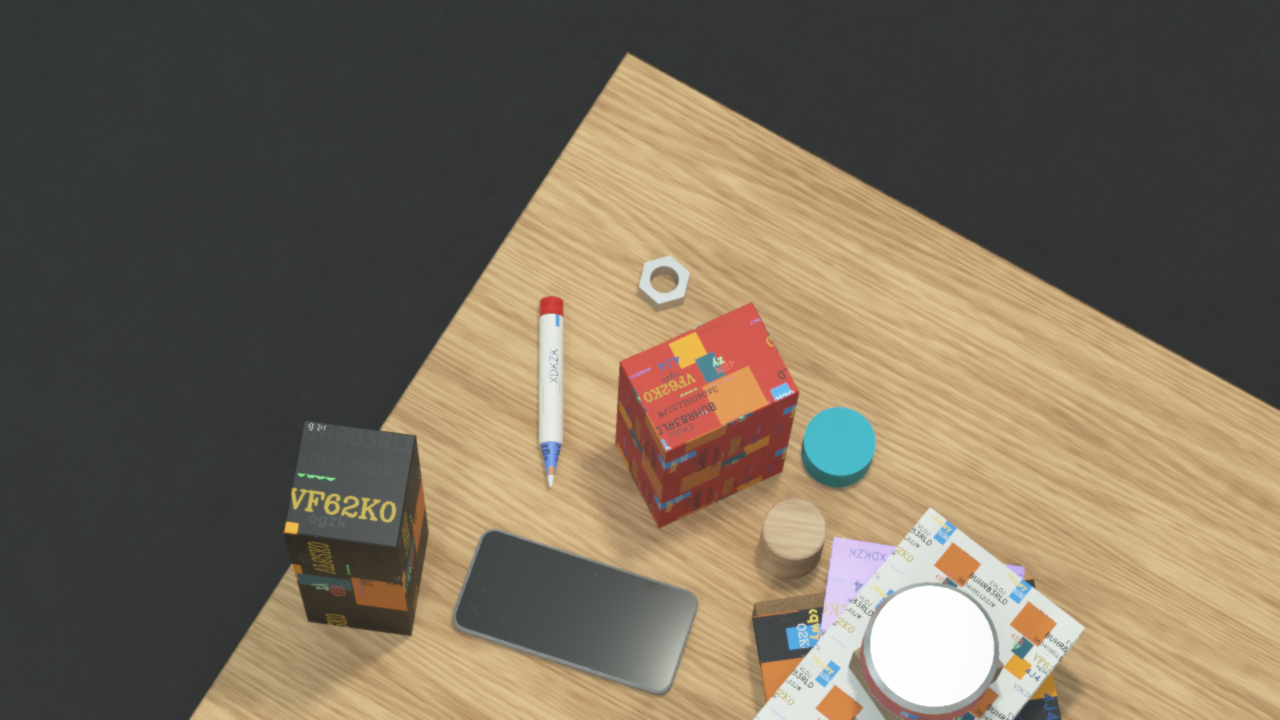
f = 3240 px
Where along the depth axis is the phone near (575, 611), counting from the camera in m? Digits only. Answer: 2.18
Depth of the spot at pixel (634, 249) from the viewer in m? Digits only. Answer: 2.28
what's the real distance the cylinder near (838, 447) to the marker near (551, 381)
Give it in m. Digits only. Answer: 0.20
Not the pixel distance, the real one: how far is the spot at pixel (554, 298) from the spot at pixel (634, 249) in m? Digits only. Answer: 0.07
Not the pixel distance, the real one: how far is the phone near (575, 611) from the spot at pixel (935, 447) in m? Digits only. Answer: 0.28
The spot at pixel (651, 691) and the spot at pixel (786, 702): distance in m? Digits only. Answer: 0.12
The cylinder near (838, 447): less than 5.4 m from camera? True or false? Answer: true
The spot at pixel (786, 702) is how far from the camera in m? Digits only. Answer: 2.09
